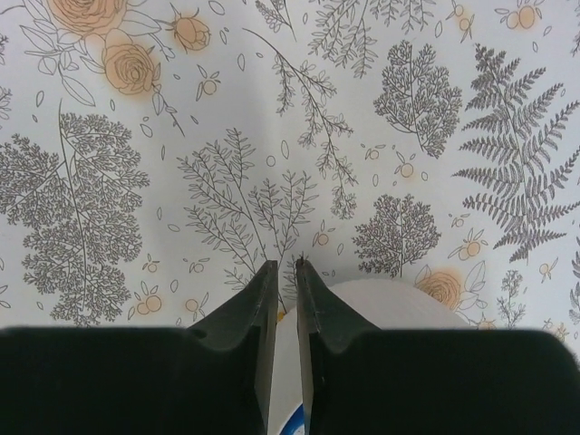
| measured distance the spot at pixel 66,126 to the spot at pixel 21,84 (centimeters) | 2.9 |
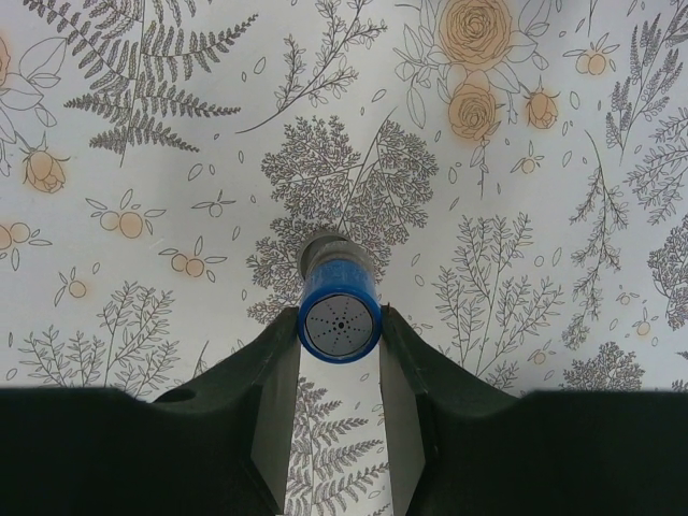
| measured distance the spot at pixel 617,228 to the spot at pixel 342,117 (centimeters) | 17.5 |
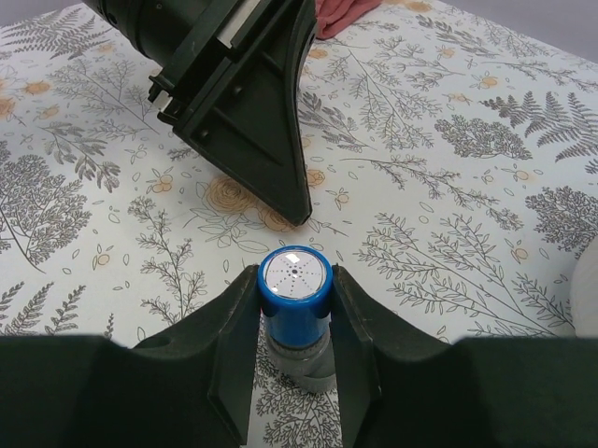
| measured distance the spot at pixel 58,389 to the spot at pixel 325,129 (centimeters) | 28.6 |
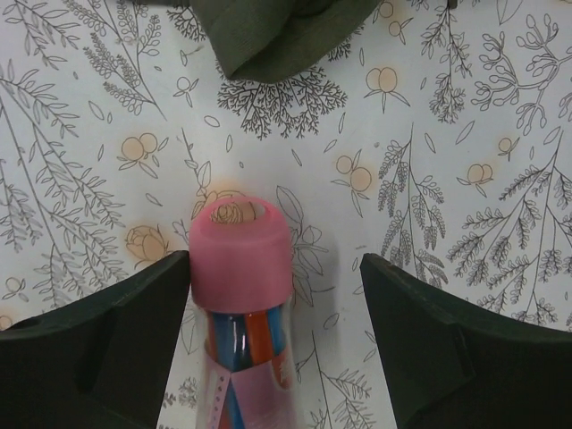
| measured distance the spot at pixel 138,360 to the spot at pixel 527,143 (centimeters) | 19.9 |
